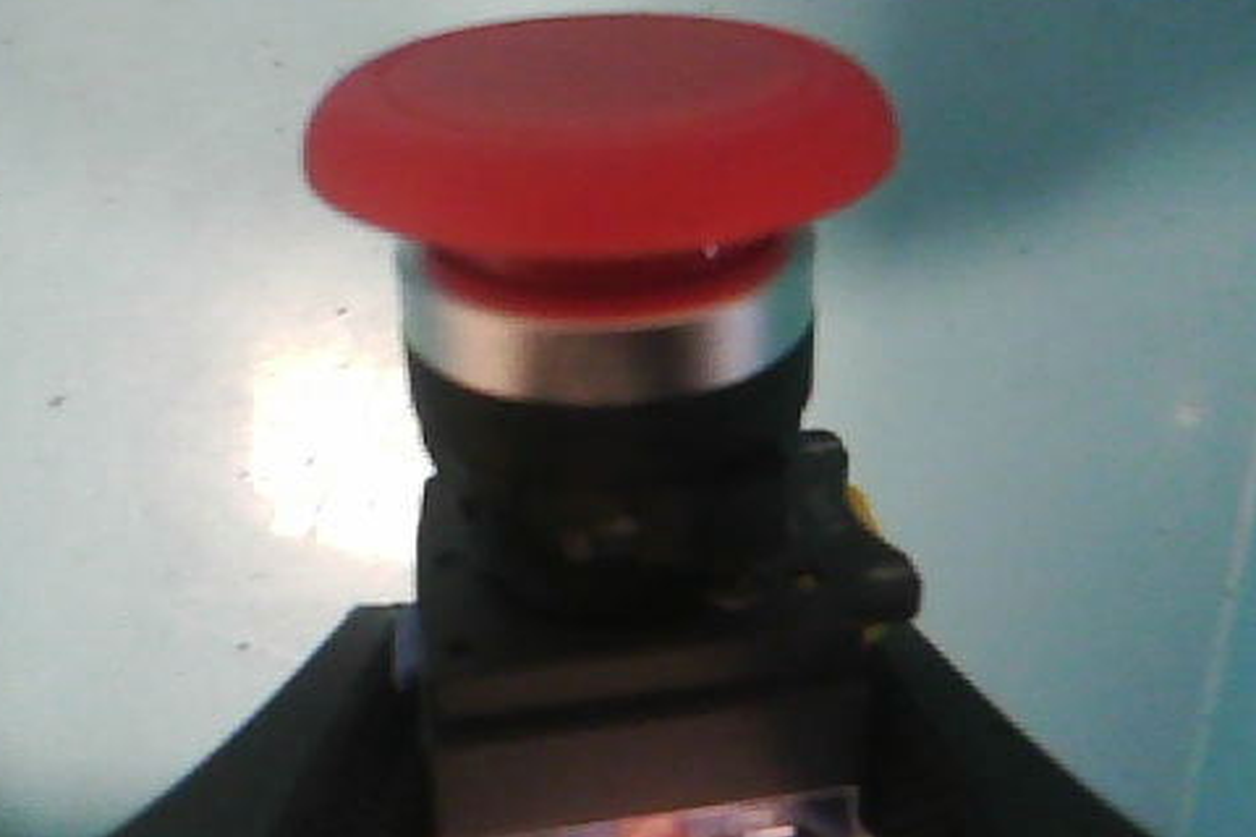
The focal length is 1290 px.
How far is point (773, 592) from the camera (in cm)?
8.9
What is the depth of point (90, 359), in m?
0.19
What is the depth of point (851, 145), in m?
0.09
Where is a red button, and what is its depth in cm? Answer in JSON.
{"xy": [569, 134], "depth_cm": 7.4}
